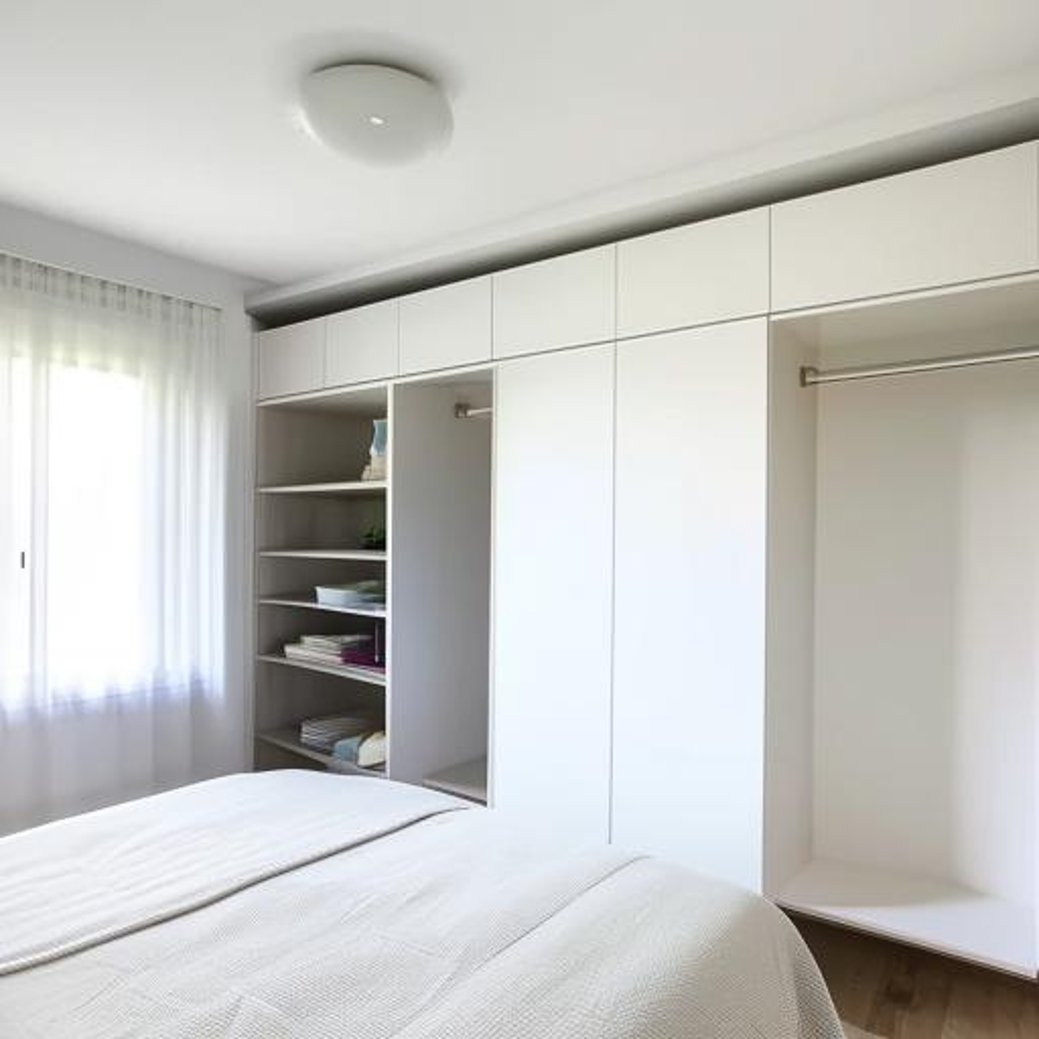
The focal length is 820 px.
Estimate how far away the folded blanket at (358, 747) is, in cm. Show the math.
Edge pixels: (331, 755), (386, 746)
Physical size: about 23.3 cm
Apparent size = sqrt((386 - 331)^2 + (755 - 746)^2) = 56 px
Distance from the camera = focal length * physical size / apparent size = 820 * 23.3 / 56 = 341.2 cm
